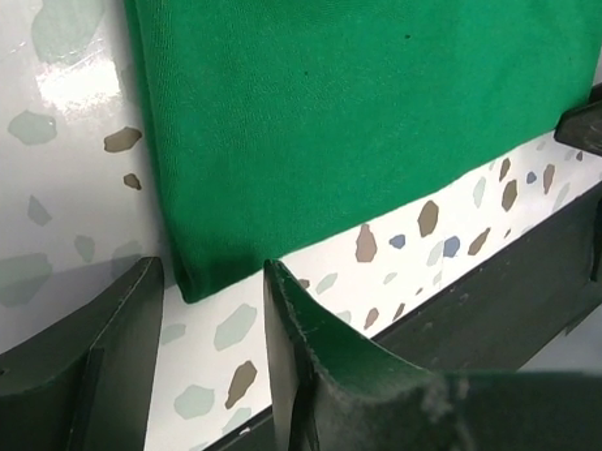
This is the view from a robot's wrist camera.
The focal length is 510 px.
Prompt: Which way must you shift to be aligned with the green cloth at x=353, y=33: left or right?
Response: Right

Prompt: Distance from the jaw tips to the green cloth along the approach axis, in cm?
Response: Approximately 5 cm

